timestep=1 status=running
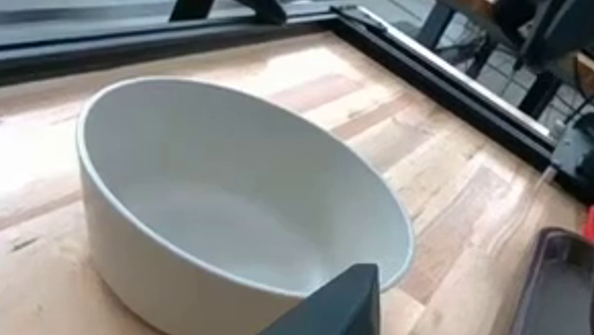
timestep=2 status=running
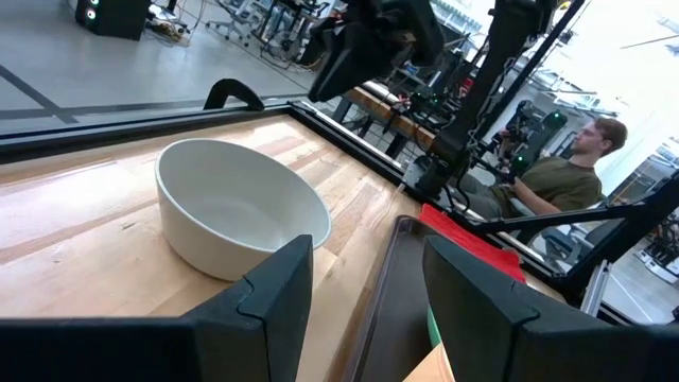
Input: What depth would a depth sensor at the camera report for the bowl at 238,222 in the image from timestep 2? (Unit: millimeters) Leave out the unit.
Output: 379
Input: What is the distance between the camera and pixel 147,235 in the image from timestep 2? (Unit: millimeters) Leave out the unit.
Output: 302
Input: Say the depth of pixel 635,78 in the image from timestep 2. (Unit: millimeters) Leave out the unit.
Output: 4084
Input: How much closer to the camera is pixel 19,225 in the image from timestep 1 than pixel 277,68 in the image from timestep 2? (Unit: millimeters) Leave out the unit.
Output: 4874
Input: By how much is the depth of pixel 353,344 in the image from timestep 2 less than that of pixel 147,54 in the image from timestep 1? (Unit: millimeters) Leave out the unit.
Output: 215
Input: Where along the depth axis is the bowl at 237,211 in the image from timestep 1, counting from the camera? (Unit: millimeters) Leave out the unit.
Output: 408
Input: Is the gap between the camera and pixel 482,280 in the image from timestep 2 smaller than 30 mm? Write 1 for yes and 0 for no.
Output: 0
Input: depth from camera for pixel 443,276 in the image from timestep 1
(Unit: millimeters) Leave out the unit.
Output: 453
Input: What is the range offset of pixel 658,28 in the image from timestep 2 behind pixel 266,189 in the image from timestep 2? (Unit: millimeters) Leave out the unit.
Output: 3508
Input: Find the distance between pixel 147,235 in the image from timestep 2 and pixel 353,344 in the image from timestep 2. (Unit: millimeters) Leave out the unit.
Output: 212
